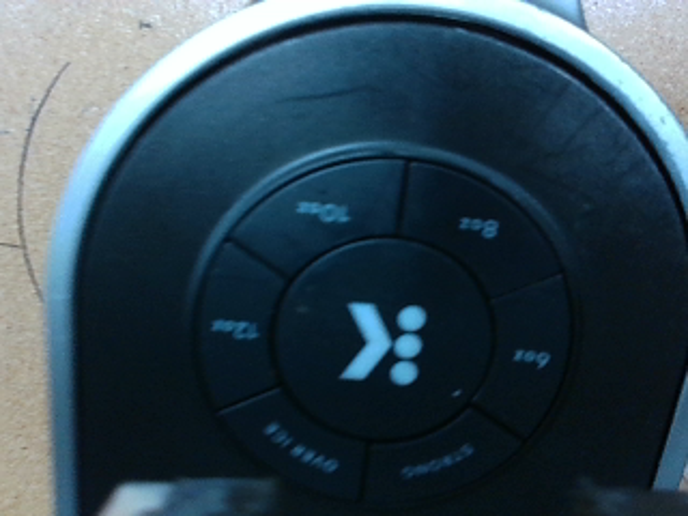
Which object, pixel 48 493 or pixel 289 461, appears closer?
pixel 289 461

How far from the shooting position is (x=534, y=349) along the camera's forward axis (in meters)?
0.116

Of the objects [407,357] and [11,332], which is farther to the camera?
[11,332]

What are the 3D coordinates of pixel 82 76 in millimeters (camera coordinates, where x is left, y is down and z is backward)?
(167, -110, -405)

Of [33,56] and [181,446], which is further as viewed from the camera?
[33,56]

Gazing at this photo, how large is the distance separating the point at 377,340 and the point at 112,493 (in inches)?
2.37

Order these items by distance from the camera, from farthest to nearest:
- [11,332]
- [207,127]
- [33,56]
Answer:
1. [11,332]
2. [33,56]
3. [207,127]

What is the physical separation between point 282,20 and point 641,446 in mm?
98

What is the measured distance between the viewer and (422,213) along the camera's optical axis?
10.9cm

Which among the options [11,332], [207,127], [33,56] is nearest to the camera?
[207,127]

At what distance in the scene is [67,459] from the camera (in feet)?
0.410

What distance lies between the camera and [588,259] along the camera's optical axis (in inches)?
4.38

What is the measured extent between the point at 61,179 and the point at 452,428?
377mm

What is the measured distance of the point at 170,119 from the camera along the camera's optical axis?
10.6 centimetres

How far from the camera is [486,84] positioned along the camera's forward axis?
103 millimetres

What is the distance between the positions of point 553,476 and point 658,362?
0.029 metres

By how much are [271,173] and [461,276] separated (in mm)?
36

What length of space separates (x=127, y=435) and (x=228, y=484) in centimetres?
2.1

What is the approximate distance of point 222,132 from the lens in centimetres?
10.6

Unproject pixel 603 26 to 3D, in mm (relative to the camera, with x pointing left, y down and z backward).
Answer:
(-145, -135, -389)

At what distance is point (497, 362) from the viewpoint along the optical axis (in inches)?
4.58

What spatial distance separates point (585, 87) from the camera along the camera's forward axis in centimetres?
10.3

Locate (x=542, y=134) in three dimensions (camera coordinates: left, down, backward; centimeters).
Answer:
(-3.0, -2.0, -10.5)
